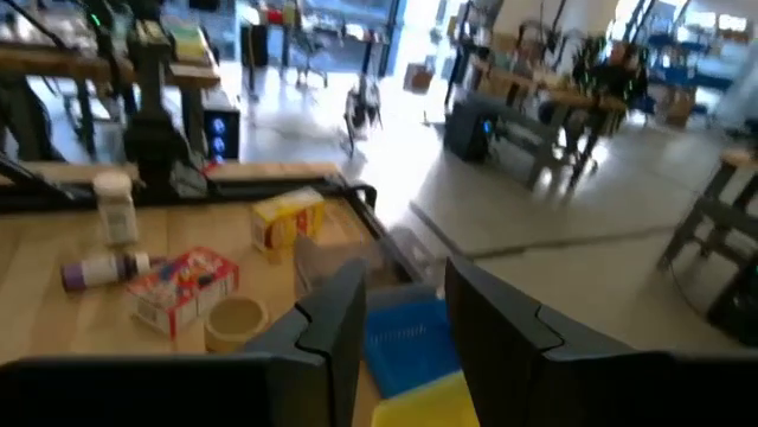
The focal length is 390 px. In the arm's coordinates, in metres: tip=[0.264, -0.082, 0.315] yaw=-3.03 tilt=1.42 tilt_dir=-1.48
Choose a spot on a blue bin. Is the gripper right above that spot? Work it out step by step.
Blue bin: pixel (403, 332)
Where the gripper would land: below the picture
Offset right in the picture ≈ 0.073 m
Offset up in the picture ≈ 0.291 m
Picture right, in the arm's axes = (cos(yaw), sin(yaw)) = (cos(-3.03), sin(-3.03)) = (-0.994, -0.111)
Picture up, in the arm's axes = (-sin(yaw), cos(yaw)) = (0.111, -0.994)
Move = offset right × picture right + offset up × picture up = 0.073 × (-0.994, -0.111) + 0.291 × (0.111, -0.994) = (-0.040, -0.297) m
New position = tip + move = (0.264, -0.082) + (-0.040, -0.297) = (0.224, -0.379) m
Length of the move = √((-0.040)² + (-0.297)²) = 0.300 m
Lined up (within 0.02 m)? 0.300 ≥ 0.02, so no
